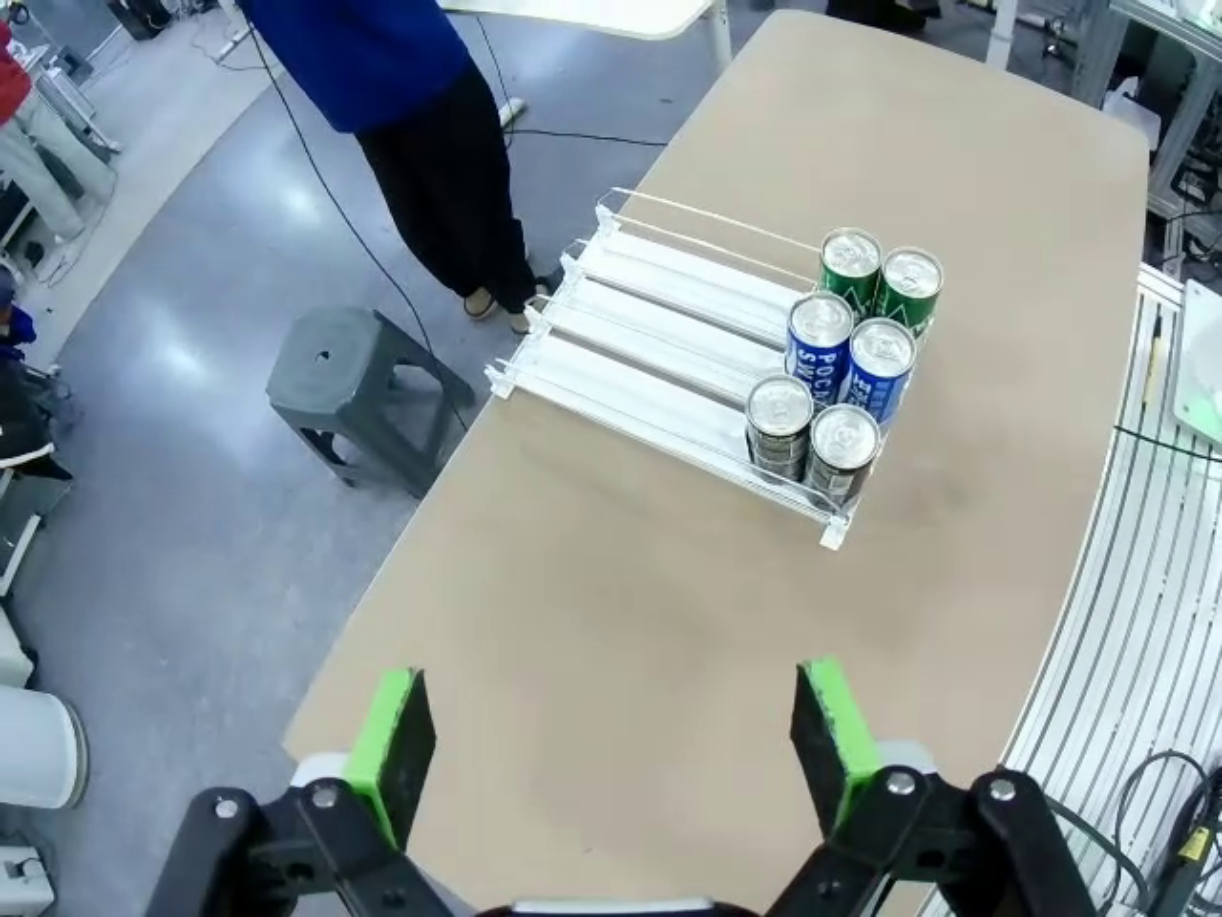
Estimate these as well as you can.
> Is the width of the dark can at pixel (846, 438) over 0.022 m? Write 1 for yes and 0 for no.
1
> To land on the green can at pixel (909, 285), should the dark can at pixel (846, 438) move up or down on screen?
up
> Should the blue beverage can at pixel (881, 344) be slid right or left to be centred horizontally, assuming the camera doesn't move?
left
